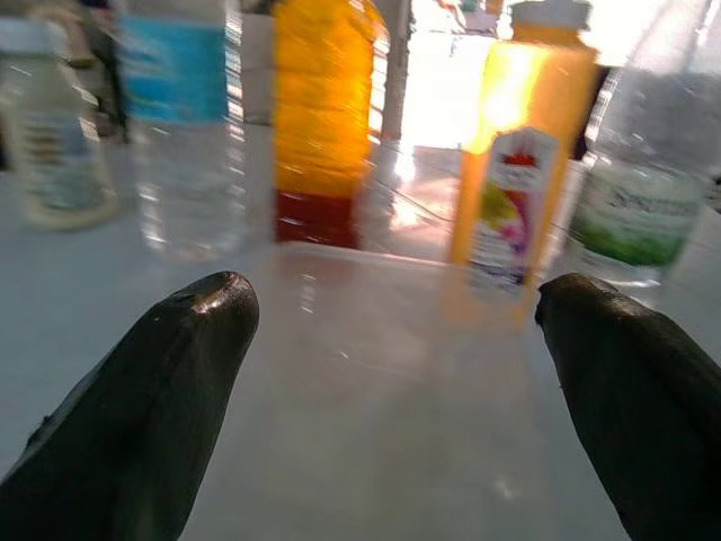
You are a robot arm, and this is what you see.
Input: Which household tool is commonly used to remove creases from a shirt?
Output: A clothes iron.
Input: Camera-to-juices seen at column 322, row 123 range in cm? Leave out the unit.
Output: 27.3
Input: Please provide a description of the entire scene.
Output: Several bottles, some clear and some holding orange or yellow contents, stand in a row on a light-coloured surface behind a pale, shiny flat area. Two dark gripper fingers extend into the foreground from the left and right. The background is cluttered and blurred, with a very bright area towards the upper right.
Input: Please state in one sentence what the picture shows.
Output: The picture shows a blurry row of bottles standing on a pale surface, viewed between the two dark fingers of a gripper.
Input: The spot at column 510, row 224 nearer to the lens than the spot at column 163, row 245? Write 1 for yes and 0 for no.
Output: 1
